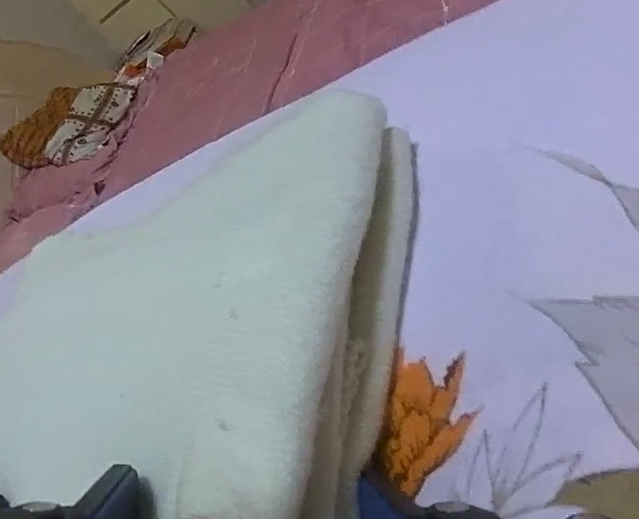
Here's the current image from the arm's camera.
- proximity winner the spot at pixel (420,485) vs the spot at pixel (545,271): The spot at pixel (420,485)
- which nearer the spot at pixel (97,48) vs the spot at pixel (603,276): The spot at pixel (603,276)
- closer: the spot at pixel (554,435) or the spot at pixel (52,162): The spot at pixel (554,435)
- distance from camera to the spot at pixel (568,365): 14.4 centimeters
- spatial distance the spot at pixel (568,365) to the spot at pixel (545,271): 3.1 centimeters
